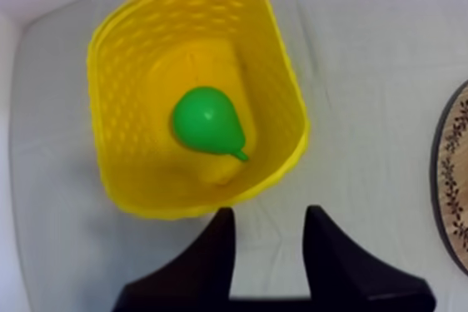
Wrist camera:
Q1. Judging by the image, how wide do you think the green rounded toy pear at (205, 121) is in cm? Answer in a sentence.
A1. My estimate is 7.5 centimetres.

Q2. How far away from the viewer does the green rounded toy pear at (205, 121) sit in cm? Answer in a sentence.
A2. It's roughly 32.3 centimetres from the lens.

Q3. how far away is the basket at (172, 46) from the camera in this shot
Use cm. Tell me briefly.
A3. Maybe 37.3 centimetres.

